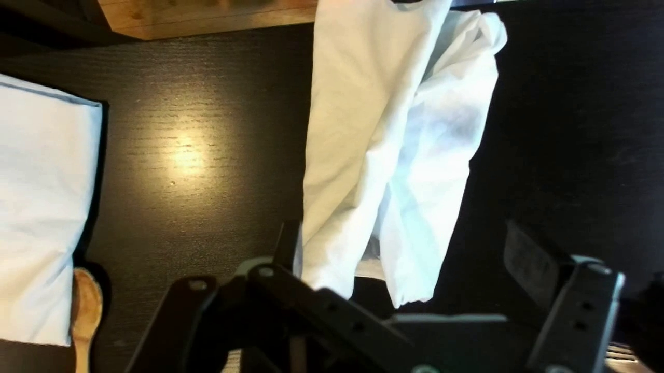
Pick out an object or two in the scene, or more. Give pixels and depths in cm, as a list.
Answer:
- smaller folded white cloth (42,207): 36.4 cm

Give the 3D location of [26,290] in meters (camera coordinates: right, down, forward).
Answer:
(-0.305, 0.102, 0.377)

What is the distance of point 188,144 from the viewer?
37.0 centimetres

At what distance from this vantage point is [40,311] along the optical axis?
38.7 cm

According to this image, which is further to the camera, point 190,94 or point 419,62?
point 190,94

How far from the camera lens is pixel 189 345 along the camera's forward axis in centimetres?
8.6

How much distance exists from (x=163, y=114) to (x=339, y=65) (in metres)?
0.175

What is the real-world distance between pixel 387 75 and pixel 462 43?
2.77 inches

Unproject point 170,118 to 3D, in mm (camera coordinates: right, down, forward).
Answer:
(-158, -67, 366)

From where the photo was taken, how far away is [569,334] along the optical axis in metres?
0.082

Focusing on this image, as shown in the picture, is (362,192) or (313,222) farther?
(313,222)

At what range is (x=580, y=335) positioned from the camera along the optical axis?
0.270ft

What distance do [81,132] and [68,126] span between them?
0.47 inches

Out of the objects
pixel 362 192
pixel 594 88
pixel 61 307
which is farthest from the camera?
pixel 61 307

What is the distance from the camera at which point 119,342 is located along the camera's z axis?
42.0 cm

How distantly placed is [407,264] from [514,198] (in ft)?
0.444

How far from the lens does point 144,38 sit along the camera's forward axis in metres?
1.075

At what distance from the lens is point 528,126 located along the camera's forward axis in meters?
0.358
